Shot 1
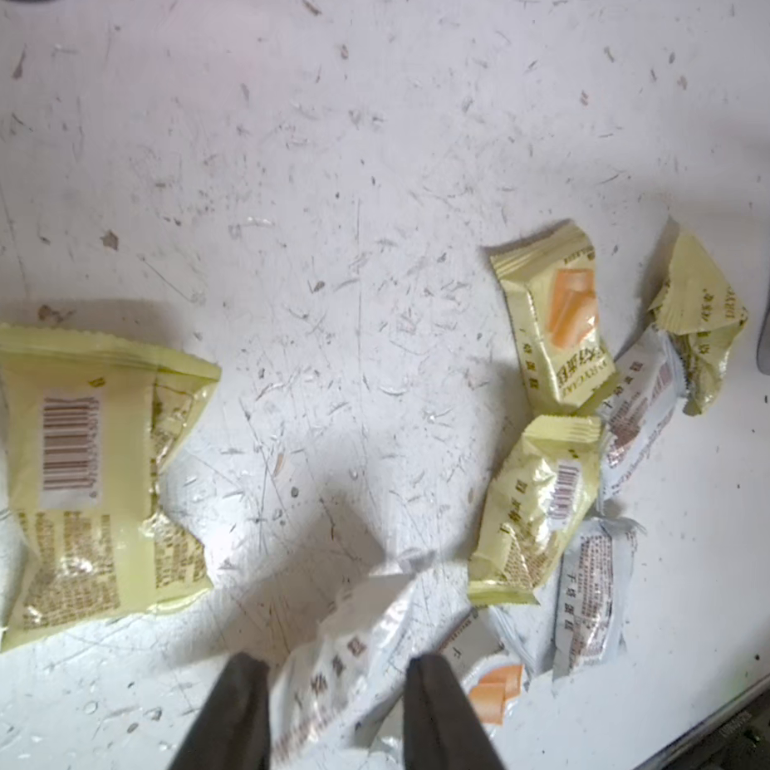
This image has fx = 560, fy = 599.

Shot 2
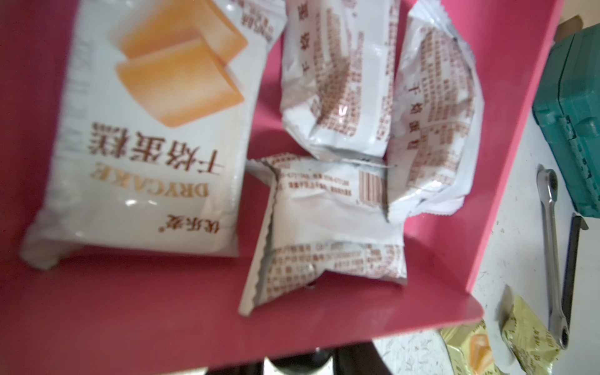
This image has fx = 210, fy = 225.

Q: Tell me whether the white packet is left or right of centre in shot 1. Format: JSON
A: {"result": "right"}
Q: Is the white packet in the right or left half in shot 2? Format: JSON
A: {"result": "left"}
